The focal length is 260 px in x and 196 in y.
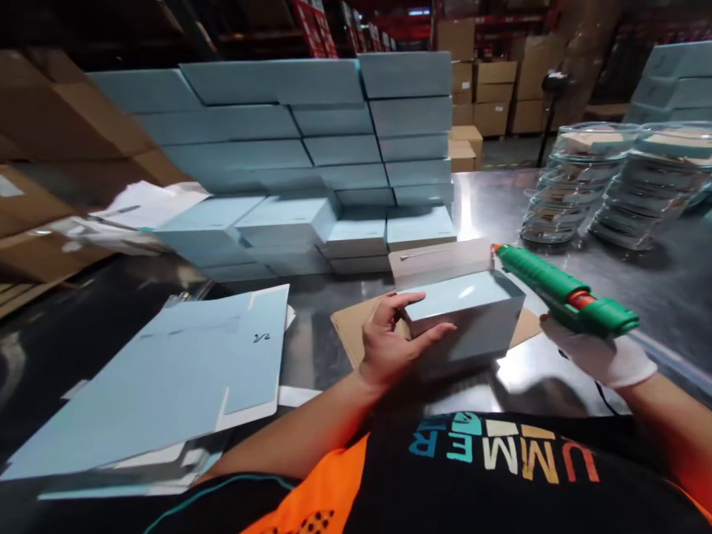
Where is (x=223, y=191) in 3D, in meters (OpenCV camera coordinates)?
(-0.294, -0.235, 0.733)

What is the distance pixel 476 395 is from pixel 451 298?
0.22 meters

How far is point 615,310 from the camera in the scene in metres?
0.15

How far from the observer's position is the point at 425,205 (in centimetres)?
59.5

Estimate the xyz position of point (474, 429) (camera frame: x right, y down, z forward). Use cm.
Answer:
(11.0, 20.8, 22.6)

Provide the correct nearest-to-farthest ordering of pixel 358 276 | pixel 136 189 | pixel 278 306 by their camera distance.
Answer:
pixel 278 306 < pixel 358 276 < pixel 136 189

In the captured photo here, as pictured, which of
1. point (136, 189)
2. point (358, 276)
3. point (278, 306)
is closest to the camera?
point (278, 306)

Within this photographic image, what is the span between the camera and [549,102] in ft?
5.09

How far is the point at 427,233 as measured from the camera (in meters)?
0.49

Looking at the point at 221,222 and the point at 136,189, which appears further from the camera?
the point at 136,189

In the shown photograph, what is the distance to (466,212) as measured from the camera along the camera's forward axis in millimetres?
3706

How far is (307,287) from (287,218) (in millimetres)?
230

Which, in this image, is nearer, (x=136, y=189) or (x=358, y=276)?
(x=358, y=276)

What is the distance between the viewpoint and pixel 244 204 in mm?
648

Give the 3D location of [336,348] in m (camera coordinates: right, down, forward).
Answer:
(-0.034, 0.215, 0.552)

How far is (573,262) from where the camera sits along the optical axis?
50.8 centimetres

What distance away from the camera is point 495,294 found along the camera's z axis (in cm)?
25.8

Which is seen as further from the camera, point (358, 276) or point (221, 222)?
point (358, 276)

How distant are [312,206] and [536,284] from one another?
464 millimetres

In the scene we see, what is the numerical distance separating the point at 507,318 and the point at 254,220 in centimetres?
49.2

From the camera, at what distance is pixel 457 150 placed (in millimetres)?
1681

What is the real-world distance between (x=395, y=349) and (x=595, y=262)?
571 millimetres

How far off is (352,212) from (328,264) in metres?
0.17
